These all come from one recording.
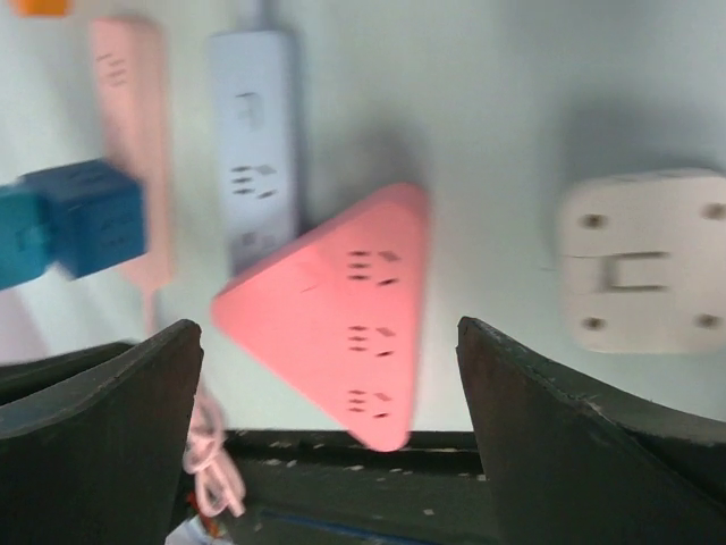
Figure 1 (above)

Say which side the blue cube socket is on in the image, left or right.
left

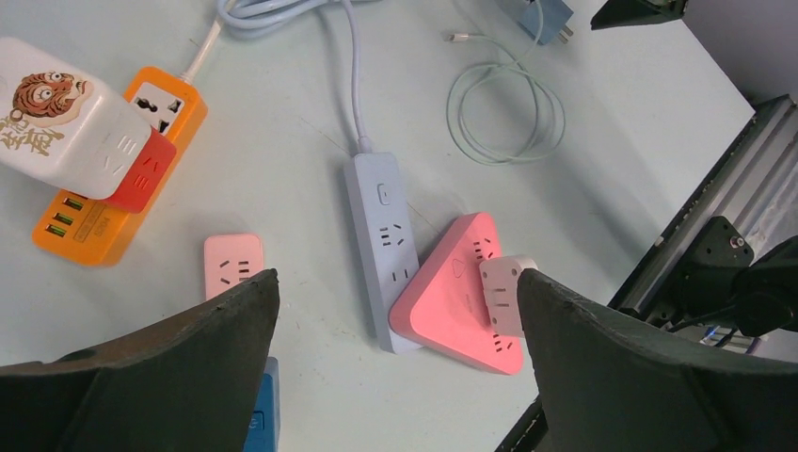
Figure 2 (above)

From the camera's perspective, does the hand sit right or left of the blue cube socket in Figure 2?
right

